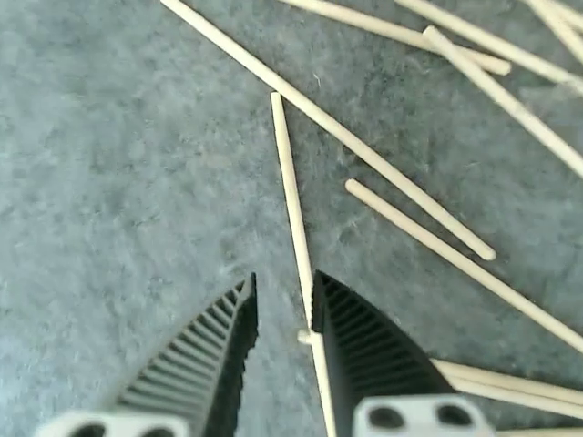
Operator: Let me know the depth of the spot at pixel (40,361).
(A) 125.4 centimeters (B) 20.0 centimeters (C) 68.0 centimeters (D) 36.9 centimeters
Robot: B
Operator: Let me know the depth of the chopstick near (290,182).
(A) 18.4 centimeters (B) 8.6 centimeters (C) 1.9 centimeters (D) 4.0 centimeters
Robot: A
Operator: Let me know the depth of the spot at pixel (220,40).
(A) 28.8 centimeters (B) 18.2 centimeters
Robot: B
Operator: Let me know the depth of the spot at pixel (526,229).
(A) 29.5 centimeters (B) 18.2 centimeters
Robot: B
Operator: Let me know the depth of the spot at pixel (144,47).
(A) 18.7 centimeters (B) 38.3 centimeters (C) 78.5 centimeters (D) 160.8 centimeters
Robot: A
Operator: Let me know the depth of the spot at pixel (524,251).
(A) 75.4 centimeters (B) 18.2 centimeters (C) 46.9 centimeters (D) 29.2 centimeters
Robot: B
